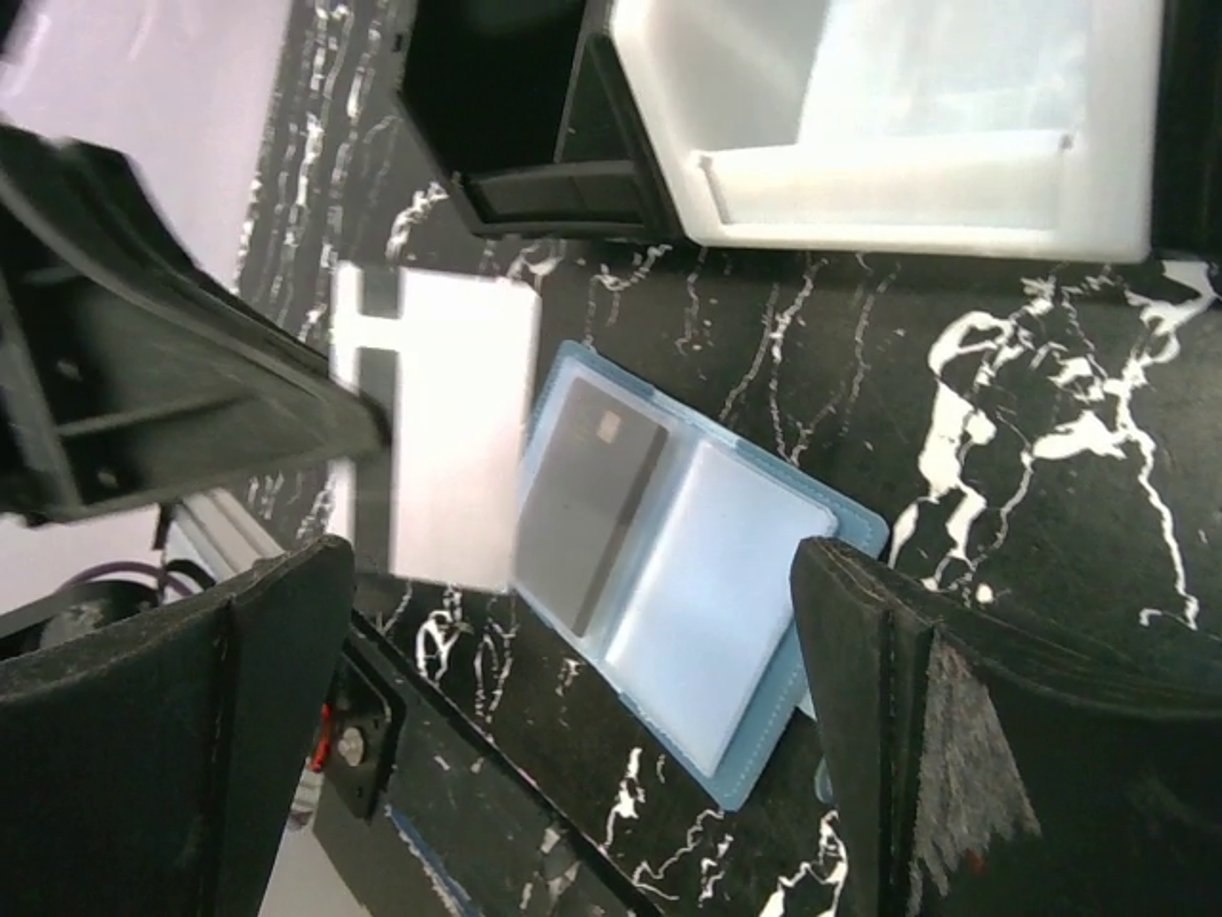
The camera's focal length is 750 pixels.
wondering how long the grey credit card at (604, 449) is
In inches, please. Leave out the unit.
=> 3
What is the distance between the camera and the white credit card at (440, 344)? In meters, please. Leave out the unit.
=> 0.20
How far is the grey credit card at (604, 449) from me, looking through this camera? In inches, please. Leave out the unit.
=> 11
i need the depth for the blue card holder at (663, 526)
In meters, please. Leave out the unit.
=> 0.26
